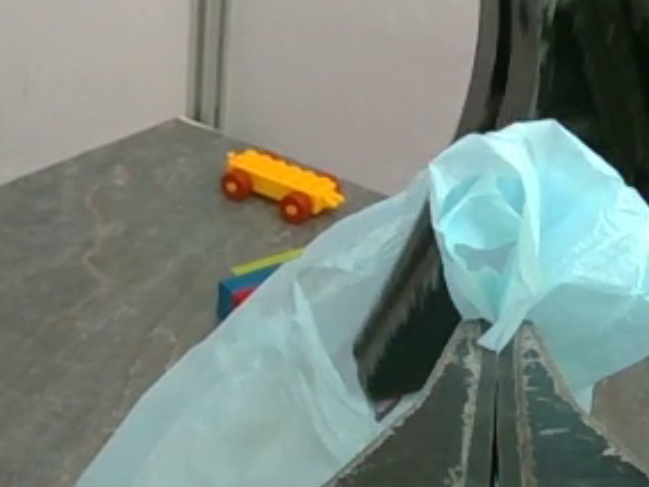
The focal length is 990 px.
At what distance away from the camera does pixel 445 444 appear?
95mm

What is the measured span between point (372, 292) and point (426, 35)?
0.708 metres

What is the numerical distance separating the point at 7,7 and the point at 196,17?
22.5cm

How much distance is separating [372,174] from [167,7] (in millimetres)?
255

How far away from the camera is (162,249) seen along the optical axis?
2.741 ft

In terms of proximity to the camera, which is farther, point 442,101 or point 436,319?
point 442,101

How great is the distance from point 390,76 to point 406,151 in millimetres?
76

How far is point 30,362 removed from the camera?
69.9cm

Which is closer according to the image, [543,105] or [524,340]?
[524,340]

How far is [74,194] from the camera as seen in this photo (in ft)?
2.965

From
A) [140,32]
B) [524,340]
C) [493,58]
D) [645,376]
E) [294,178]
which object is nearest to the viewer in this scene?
[524,340]

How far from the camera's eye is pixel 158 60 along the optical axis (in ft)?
3.340

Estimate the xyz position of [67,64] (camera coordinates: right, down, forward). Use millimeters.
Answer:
(-221, -159, 926)

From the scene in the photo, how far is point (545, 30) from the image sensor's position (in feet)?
0.635

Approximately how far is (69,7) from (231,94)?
0.216 m

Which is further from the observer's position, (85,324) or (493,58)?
(85,324)

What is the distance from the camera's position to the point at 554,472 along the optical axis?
8.6cm

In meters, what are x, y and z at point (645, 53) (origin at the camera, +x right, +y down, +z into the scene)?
(0.066, -0.040, 0.196)

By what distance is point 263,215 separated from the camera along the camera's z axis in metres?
0.902

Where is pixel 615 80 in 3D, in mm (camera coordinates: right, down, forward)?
(60, -34, 197)

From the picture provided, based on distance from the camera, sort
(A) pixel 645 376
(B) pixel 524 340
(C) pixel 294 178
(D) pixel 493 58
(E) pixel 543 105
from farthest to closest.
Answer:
1. (C) pixel 294 178
2. (A) pixel 645 376
3. (D) pixel 493 58
4. (E) pixel 543 105
5. (B) pixel 524 340

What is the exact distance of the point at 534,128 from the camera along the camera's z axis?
13.6cm

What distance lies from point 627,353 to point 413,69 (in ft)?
2.680
